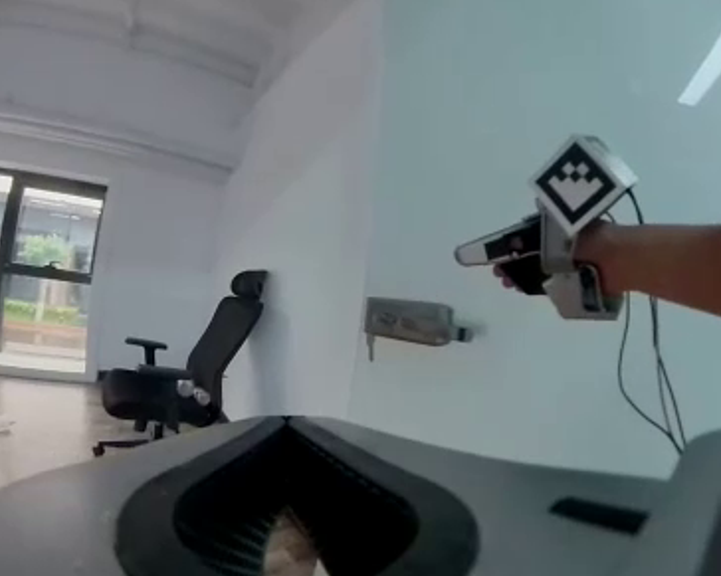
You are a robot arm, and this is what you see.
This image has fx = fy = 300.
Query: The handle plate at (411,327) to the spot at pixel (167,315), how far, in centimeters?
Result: 254.6 cm
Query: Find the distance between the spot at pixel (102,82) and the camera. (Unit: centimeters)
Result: 162.1 cm
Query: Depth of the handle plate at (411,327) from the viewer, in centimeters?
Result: 56.4 cm
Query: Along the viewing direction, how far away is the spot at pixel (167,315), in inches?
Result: 91.8 in
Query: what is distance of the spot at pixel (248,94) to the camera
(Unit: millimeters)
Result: 2595 mm
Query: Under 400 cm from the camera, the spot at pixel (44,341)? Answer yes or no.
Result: yes
